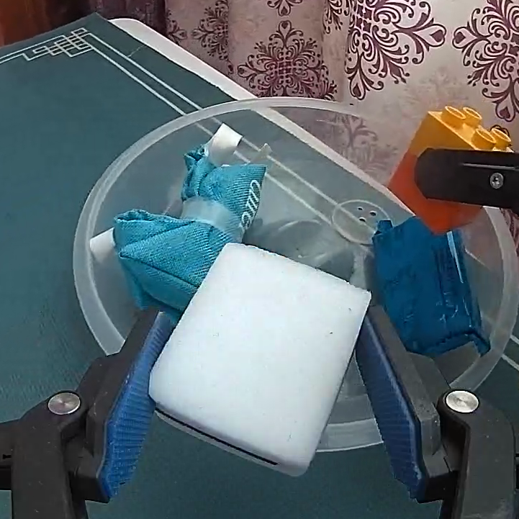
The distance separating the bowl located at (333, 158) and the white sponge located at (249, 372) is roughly two hundred thirty-two millimetres.
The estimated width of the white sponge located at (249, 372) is forty-two millimetres.
